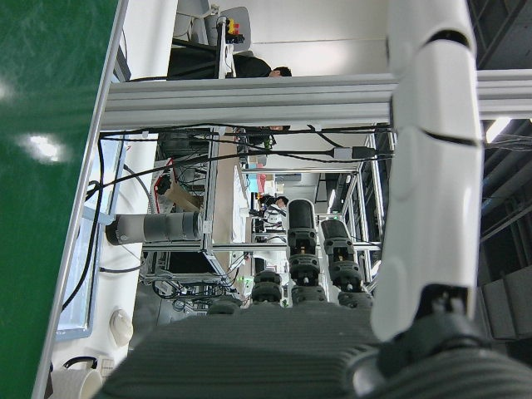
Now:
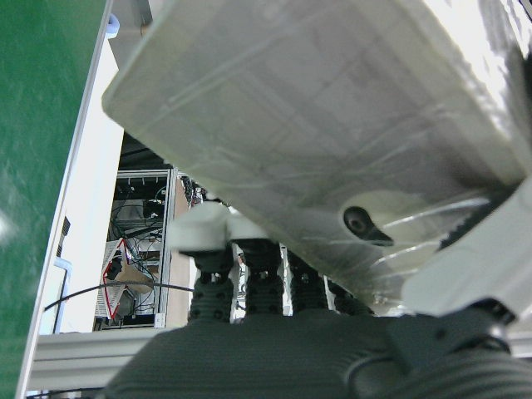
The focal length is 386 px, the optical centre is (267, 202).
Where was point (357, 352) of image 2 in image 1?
on the gripper
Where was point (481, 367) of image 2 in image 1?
on the gripper
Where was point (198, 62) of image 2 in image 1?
out of view
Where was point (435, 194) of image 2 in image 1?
out of view
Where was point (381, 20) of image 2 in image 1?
out of view
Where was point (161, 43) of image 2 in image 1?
out of view
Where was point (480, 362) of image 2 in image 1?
on the gripper
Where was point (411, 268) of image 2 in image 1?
out of view
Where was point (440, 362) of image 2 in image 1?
on the gripper
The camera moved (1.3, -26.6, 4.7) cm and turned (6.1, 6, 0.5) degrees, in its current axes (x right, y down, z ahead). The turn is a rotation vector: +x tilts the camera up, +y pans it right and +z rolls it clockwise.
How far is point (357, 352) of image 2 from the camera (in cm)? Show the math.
Same point in image 1: it moves with the camera, so can't triangulate
Estimated depth ~ 9.8 cm
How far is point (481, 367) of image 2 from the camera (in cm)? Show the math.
Same point in image 1: it moves with the camera, so can't triangulate
Estimated depth ~ 7.9 cm
